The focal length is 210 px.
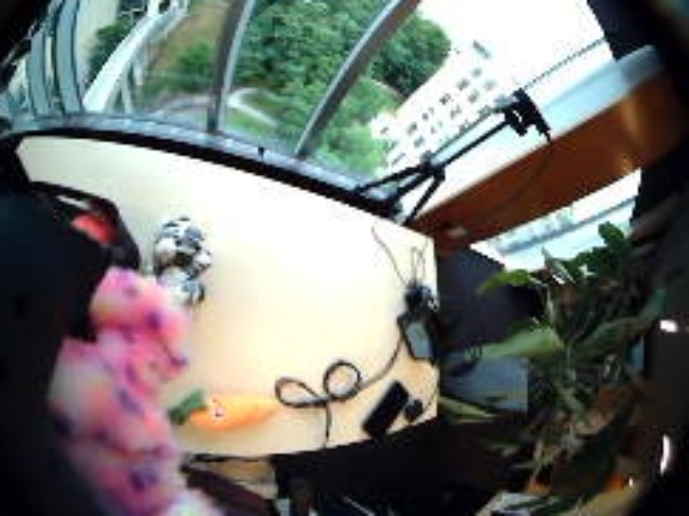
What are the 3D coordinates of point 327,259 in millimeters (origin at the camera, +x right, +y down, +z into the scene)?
(-39, 3, 497)

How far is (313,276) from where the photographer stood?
46.8 cm

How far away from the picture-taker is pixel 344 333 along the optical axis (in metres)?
0.471

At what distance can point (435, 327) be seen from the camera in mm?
485

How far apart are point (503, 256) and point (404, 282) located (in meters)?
2.399

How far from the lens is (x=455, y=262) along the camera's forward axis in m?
1.942

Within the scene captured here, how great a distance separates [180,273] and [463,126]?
111.8 centimetres

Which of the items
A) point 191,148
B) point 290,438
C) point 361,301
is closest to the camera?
point 290,438

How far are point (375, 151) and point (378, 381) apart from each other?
0.962 metres

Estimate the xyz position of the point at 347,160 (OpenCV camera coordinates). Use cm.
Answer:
(1.8, -49.9, 103.1)

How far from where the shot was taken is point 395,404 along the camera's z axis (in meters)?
0.474

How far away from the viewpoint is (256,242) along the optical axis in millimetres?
422

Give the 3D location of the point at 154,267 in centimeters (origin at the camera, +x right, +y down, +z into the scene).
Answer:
(-33.3, 1.9, 29.2)

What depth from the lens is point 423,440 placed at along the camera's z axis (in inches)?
49.08

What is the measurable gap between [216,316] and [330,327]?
23.5cm

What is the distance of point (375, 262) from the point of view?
0.569 meters

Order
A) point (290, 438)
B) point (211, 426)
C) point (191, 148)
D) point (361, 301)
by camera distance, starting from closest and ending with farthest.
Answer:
point (211, 426)
point (290, 438)
point (361, 301)
point (191, 148)

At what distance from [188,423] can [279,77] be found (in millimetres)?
1016

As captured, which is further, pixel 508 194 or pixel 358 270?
pixel 508 194

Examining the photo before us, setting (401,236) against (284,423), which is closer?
(284,423)

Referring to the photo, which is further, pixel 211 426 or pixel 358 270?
pixel 358 270

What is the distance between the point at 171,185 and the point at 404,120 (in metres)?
0.885

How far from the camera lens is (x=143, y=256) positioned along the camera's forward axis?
298 millimetres
